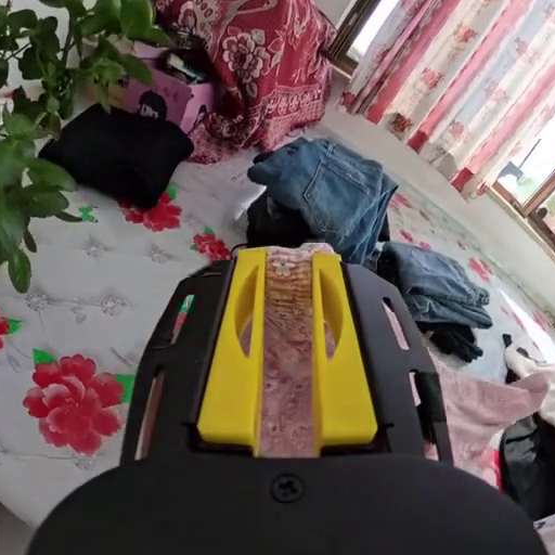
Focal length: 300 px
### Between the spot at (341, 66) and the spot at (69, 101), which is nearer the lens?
spot at (69, 101)

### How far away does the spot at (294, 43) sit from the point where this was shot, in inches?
33.9

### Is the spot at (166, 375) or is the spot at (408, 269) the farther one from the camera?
spot at (408, 269)

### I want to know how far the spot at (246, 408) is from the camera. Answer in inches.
2.7

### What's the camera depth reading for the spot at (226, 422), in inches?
2.6

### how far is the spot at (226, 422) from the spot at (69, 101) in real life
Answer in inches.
15.7

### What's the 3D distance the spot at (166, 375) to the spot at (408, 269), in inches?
30.5

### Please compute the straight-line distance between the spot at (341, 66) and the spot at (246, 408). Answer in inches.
78.5

